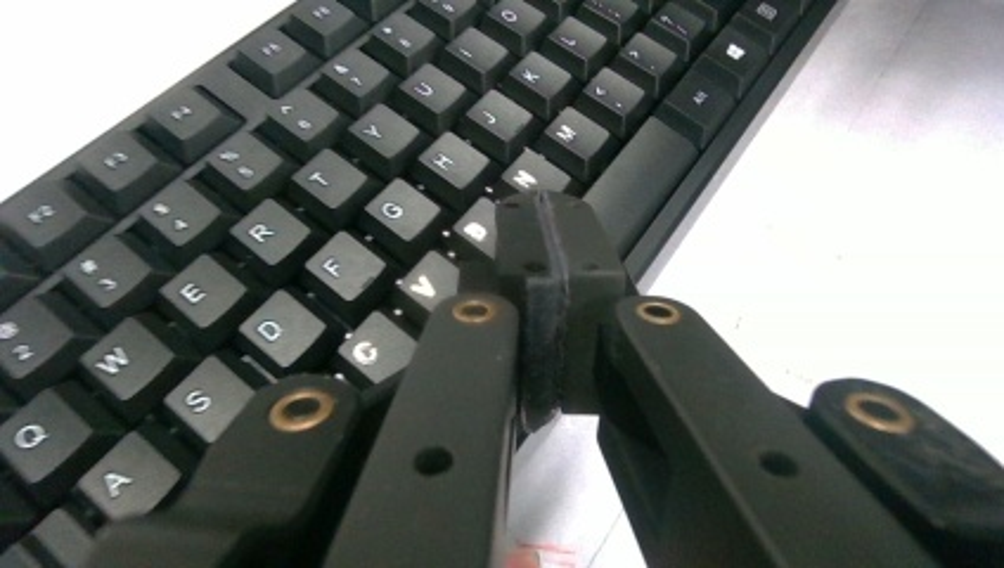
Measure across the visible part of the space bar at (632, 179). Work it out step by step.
Real size ≈ 1.7 cm
Edge pixels: (612, 163), (662, 203)
Size in pixels = √((662 - 612)² + (203 - 163)²) = 64 px
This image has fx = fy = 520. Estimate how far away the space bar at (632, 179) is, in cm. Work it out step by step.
Distance from the camera = focal length · real size / size in pixels = 520 · 1.7 / 64 = 13.8 cm
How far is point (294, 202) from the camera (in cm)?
12.5
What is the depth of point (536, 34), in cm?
15.1
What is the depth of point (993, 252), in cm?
15.6
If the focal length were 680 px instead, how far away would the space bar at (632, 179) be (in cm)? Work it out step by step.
Distance from the camera = focal length · real size / size in pixels = 680 · 1.7 / 64 = 18.1 cm
